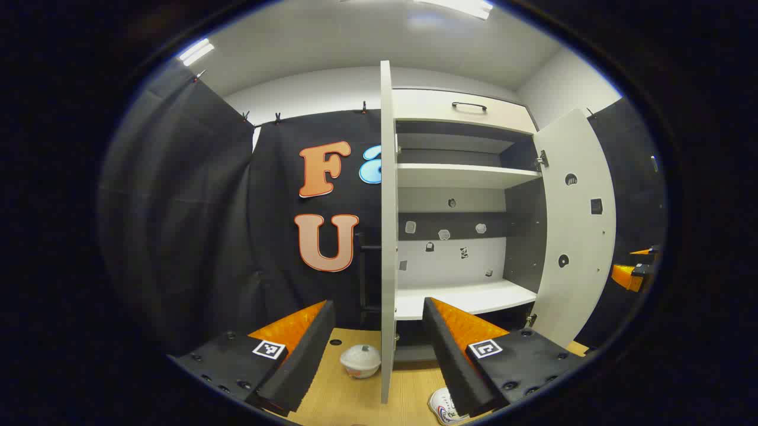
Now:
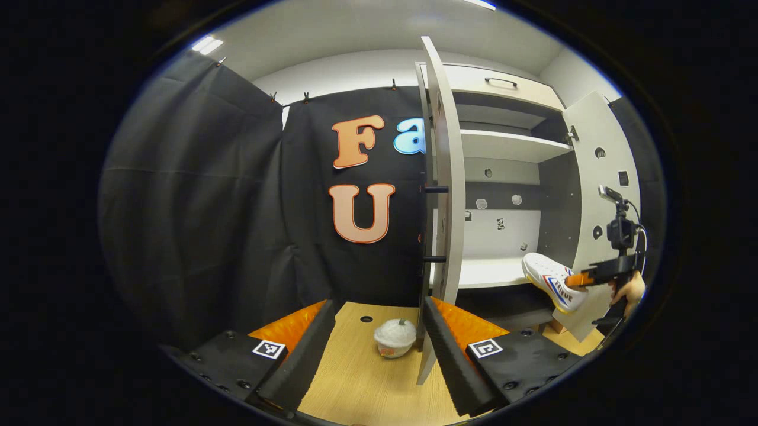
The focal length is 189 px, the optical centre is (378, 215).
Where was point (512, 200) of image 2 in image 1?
[476, 229]
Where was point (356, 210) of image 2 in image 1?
[321, 240]
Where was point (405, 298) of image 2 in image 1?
[368, 325]
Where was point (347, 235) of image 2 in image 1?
[313, 264]
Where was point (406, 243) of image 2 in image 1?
[369, 272]
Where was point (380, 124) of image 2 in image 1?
[347, 151]
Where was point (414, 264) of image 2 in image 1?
[375, 293]
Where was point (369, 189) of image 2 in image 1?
[334, 219]
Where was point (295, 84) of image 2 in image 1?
[266, 104]
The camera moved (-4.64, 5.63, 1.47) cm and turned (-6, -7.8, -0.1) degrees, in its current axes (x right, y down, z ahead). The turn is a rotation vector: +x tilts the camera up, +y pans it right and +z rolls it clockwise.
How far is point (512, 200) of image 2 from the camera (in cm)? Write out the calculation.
Same point in image 1: (476, 229)
Lens distortion: too large to triangulate
Estimated depth ≈ 56.7 cm
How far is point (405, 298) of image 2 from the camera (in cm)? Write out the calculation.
Same point in image 1: (368, 325)
Lens distortion: too large to triangulate
Estimated depth ≈ 80.3 cm
